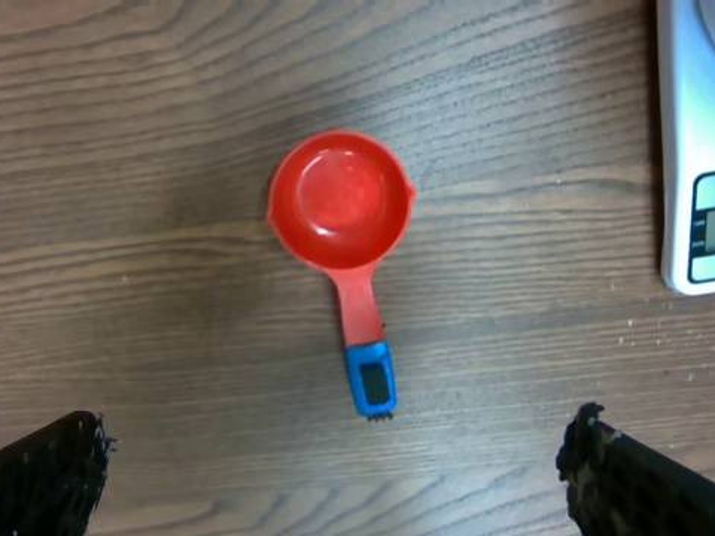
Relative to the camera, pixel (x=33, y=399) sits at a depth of 27 centimetres.
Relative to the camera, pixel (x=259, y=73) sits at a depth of 24 centimetres.
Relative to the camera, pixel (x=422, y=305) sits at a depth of 26 centimetres.
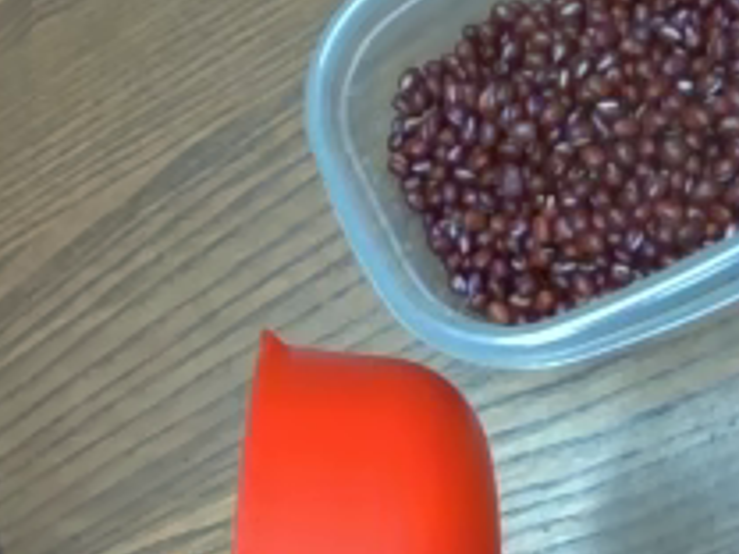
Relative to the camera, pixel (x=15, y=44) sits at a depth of 44 centimetres.
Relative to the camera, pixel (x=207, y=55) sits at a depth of 41 centimetres.
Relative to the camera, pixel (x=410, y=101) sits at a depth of 34 centimetres.
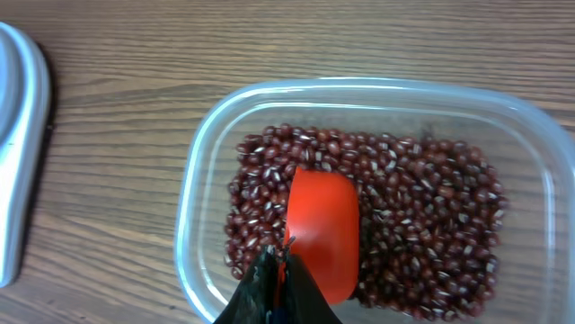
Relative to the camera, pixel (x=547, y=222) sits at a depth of 16 centimetres.
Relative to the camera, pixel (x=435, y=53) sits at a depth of 19 centimetres.
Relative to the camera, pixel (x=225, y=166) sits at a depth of 15 centimetres.
